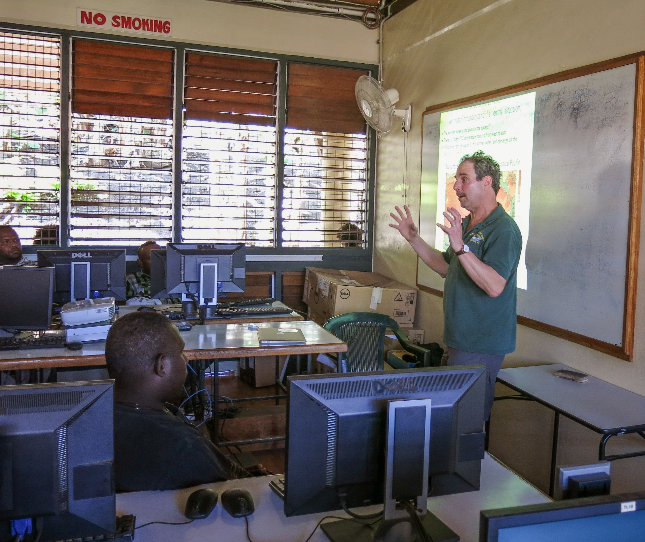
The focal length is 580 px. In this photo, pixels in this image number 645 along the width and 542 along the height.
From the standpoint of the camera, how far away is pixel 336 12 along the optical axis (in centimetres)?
515

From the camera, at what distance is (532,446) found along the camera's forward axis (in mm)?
3248

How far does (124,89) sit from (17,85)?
2.61ft

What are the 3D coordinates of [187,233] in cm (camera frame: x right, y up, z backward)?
(-117, 33, -502)

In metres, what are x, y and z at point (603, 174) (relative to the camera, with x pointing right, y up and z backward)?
(1.32, 0.45, -2.73)

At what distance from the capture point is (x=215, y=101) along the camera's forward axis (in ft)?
16.4

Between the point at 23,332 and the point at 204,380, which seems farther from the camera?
the point at 204,380

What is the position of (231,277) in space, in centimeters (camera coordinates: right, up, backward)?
(-59, -4, -374)

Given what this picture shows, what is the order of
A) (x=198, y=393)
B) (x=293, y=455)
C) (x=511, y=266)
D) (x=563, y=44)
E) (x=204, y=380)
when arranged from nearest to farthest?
1. (x=293, y=455)
2. (x=511, y=266)
3. (x=563, y=44)
4. (x=198, y=393)
5. (x=204, y=380)

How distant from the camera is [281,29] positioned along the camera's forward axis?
507cm

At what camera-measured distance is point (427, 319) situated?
14.6 ft

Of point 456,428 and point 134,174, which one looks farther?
point 134,174

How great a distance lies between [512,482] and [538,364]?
5.56 ft

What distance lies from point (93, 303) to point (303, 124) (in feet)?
9.56

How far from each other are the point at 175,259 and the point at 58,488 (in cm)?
250

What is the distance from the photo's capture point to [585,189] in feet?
9.30

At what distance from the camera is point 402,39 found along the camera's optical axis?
4910 millimetres

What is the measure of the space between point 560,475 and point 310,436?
1.69 feet

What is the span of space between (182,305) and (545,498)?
2712 millimetres

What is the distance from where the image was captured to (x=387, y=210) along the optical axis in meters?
5.21

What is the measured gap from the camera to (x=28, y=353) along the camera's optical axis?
275 centimetres

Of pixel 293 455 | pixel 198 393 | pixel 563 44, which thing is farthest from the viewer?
pixel 198 393
